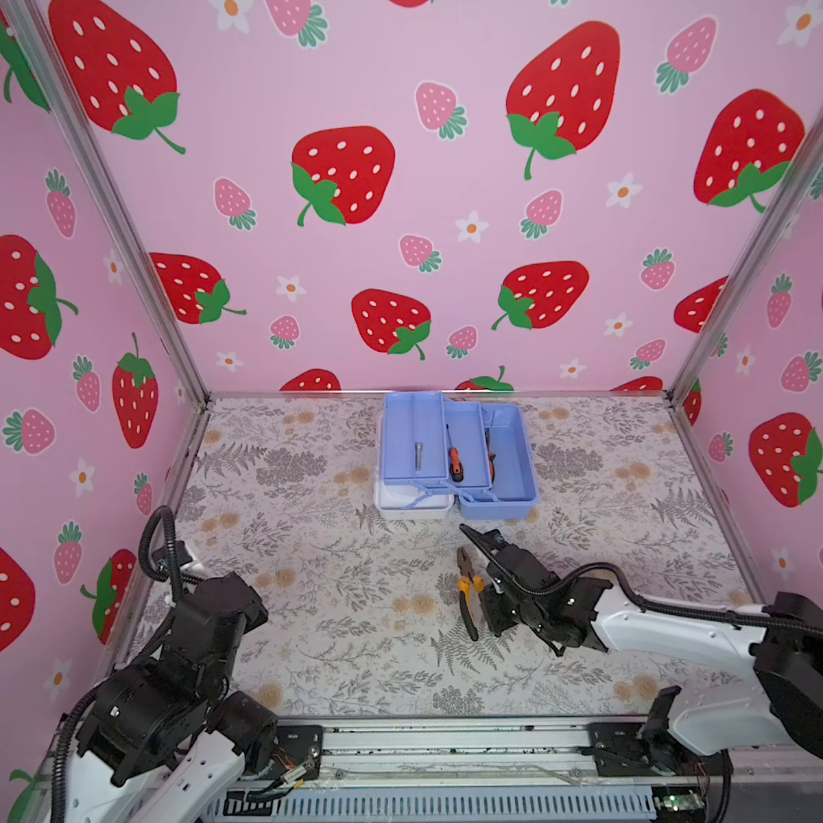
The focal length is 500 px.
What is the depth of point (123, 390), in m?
0.96
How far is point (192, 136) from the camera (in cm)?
83.3
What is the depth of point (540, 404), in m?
1.22
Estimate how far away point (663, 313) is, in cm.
110.7
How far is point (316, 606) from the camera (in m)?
0.91
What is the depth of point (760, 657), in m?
0.45
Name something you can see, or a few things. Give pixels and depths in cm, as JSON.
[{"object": "orange screwdriver long", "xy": [455, 461], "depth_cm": 99.9}, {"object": "orange handled pliers", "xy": [492, 457], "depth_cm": 110.8}]
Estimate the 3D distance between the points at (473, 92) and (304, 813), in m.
1.11
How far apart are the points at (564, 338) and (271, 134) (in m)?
0.72
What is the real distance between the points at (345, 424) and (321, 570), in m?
0.37
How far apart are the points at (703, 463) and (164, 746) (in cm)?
117.2
